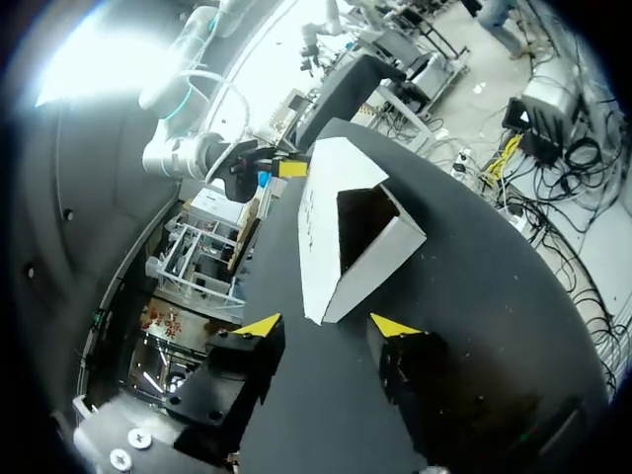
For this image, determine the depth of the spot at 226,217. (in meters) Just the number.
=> 3.801
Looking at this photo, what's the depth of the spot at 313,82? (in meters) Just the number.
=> 3.471
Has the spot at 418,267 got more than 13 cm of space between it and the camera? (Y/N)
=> Y
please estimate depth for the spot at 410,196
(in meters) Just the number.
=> 0.204
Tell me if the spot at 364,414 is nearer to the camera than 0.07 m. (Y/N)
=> N
